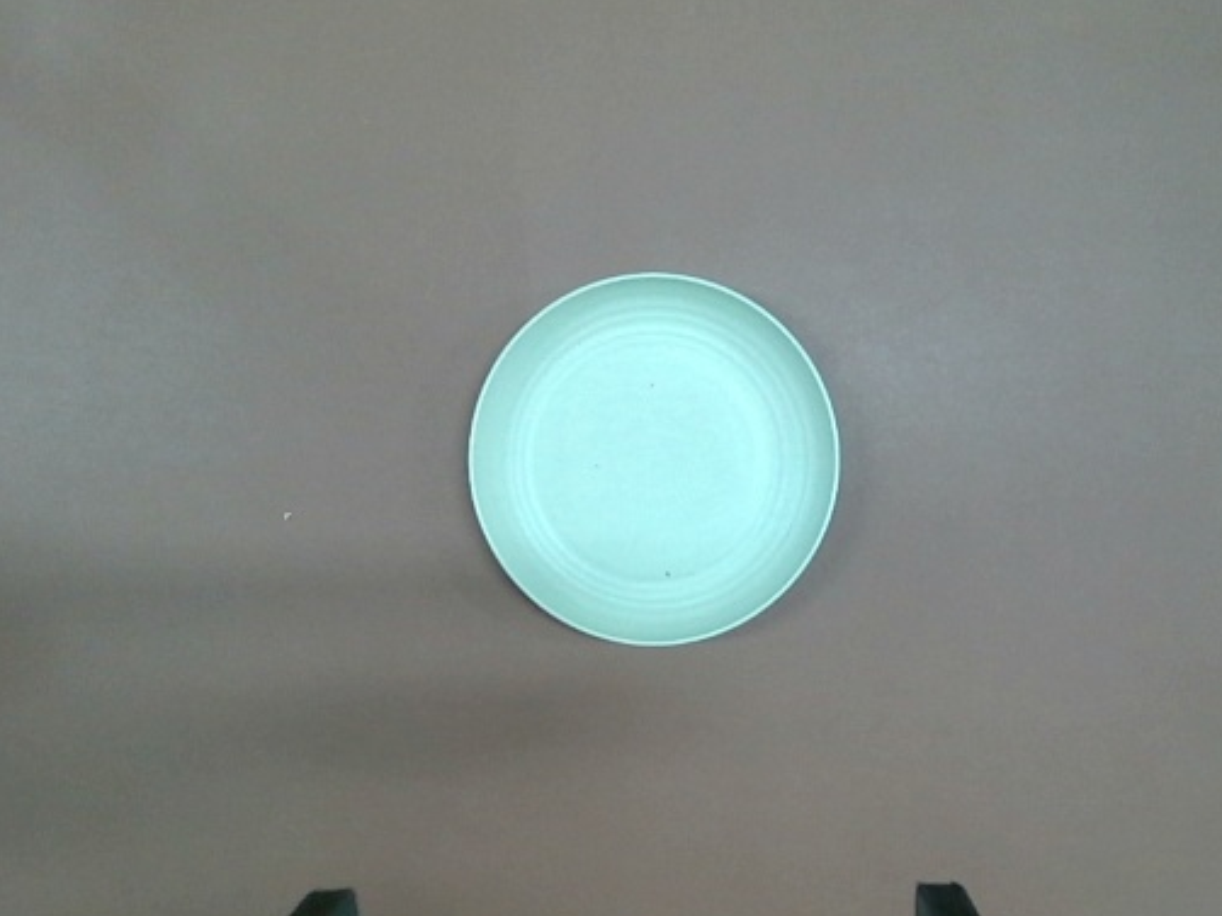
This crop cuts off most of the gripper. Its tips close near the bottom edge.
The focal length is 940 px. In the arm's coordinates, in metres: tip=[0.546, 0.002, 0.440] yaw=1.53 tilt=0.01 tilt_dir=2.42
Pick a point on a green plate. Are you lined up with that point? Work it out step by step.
Green plate: at (654, 448)
Going straight down, the gripper lands at: (672, 583)
Offset right in the picture ≈ -0.010 m
Offset up in the picture ≈ 0.085 m
Picture right, in the arm's axes = (cos(yaw), sin(yaw)) = (cos(1.53), sin(1.53)) = (0.041, 0.999)
Picture up, in the arm's axes = (-sin(yaw), cos(yaw)) = (-0.999, 0.041)
Move = offset right × picture right + offset up × picture up = -0.010 × (0.041, 0.999) + 0.085 × (-0.999, 0.041) = (-0.085, -0.007) m
New position = tip + move = (0.546, 0.002) + (-0.085, -0.007) = (0.461, -0.005) m
Distance to move = √((-0.085)² + (-0.007)²) = 0.085 m
Lined up (within 0.02 m)? 0.085 ≥ 0.02, so no
